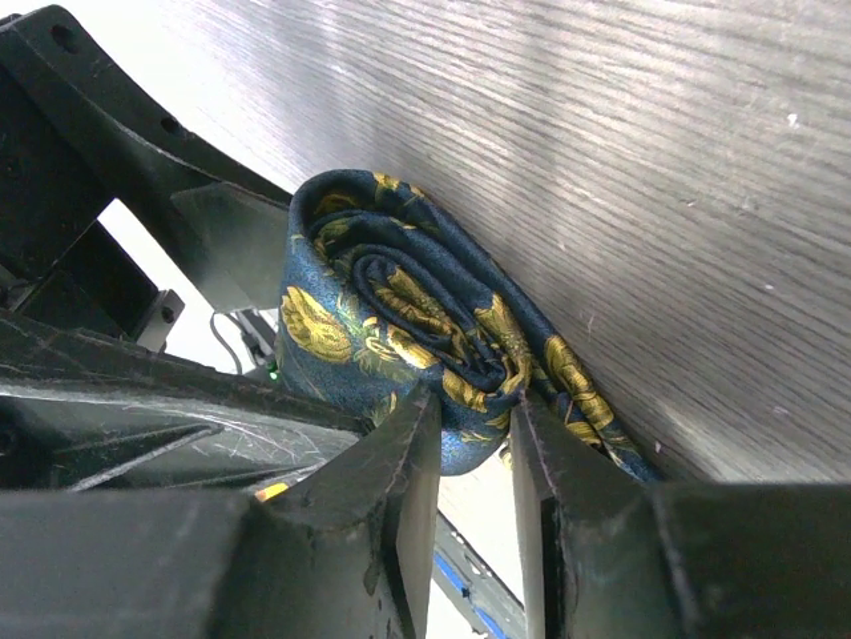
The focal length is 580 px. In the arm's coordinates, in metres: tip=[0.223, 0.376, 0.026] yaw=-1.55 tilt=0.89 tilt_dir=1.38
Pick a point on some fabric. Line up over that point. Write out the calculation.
Fabric: at (406, 312)
Where the gripper would land: (528, 364)
Gap right in the image ≈ -0.014 m
Gap up in the image ≈ 0.024 m
Image right, in the arm's axes = (cos(yaw), sin(yaw)) = (cos(-1.55), sin(-1.55)) = (0.021, -1.000)
Image up, in the arm's axes = (-sin(yaw), cos(yaw)) = (1.000, 0.021)
Move = gap right × image right + gap up × image up = -0.014 × (0.021, -1.000) + 0.024 × (1.000, 0.021) = (0.024, 0.015) m
Target = tip + move = (0.223, 0.376) + (0.024, 0.015) = (0.247, 0.391) m
Distance to move = √(0.024² + 0.015²) = 0.028 m
Lined up before the move (within 0.02 m)? 0.028 ≥ 0.02, so no
